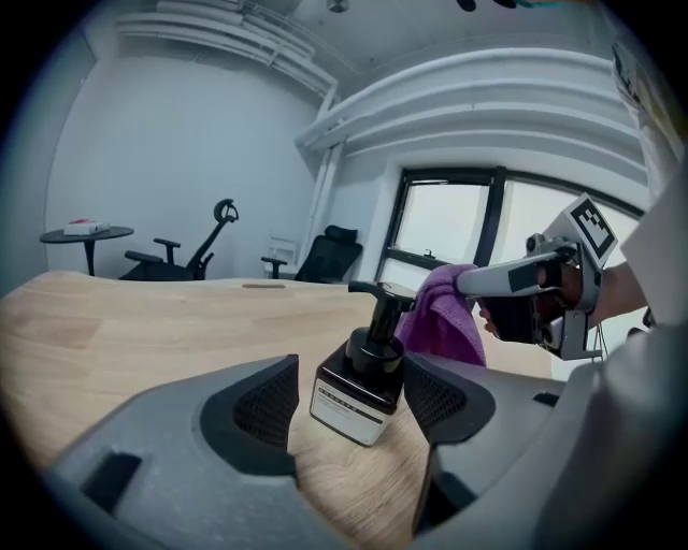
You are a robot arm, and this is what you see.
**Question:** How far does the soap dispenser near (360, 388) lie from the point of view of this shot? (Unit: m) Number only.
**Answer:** 0.097

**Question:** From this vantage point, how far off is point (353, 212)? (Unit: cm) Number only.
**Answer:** 160.0

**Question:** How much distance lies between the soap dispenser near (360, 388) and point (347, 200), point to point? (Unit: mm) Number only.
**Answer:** 1802

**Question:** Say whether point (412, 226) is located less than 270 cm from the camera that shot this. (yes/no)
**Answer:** Yes

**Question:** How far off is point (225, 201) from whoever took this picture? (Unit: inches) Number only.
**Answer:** 34.2

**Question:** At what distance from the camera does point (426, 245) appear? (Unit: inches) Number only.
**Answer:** 53.8

